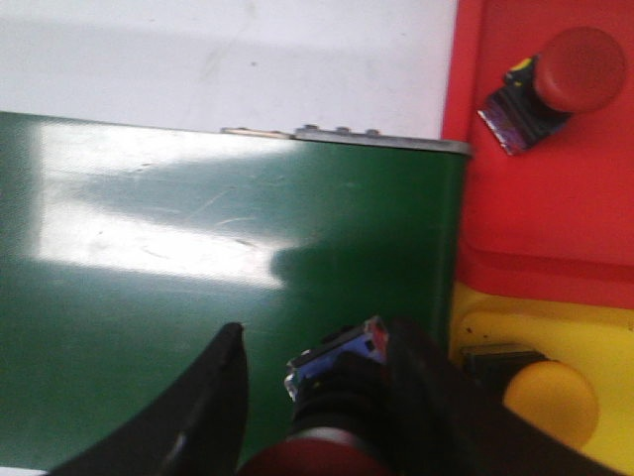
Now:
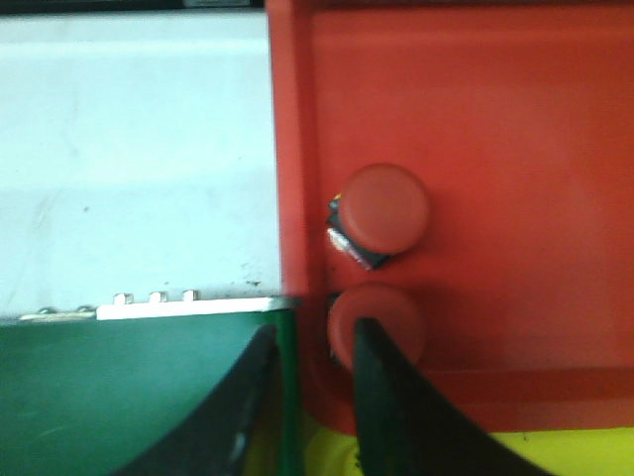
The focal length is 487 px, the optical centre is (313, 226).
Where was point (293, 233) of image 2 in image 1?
[458, 102]
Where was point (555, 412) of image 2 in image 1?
out of view
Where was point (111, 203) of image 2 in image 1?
[275, 62]
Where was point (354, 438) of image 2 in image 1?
[485, 296]
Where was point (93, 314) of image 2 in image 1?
[286, 136]
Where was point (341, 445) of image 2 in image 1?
[470, 301]
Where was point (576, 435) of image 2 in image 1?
out of view
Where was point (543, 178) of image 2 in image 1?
out of view
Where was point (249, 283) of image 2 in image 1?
hidden
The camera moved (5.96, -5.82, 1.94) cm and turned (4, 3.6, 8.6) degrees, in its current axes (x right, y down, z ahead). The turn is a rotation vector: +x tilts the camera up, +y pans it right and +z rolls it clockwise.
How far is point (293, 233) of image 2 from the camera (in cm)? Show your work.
Match in image 1: (458, 102)
Lens distortion: small
Without the rotation = (458, 102) rotated by (-4, -3.6, -8.6) degrees = (406, 122)
Shift in x = 406 - 293 = 113 px
Pixels from centre = 406 - 313 = 93 px
Depth = (focal length · move right - pixels from centre · move ahead) / shift = (487 · 5.96 - 93 · 1.94) / 113 = (2902.52 - 180.42) / 113 = 2722.1 / 113 = 24.1 cm
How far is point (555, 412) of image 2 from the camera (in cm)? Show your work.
Match in image 1: out of view, so can't triangulate
Depth by eye ≈ 23.0 cm
